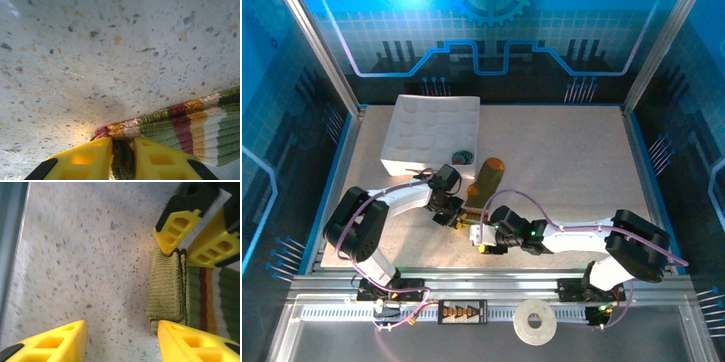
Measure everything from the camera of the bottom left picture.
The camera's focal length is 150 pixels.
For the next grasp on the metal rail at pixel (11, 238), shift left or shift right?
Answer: left
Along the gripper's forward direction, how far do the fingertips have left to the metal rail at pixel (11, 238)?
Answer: approximately 5.7 cm
